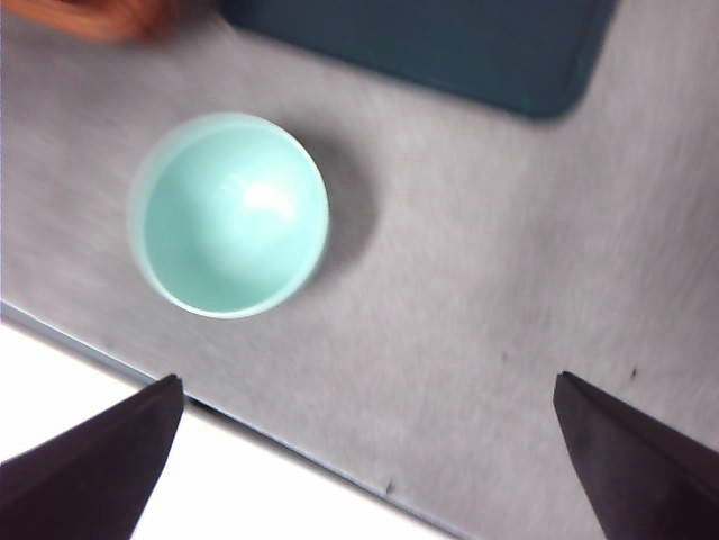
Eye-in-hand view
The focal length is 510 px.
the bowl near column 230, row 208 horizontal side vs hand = Left
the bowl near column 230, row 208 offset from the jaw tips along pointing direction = 245 millimetres
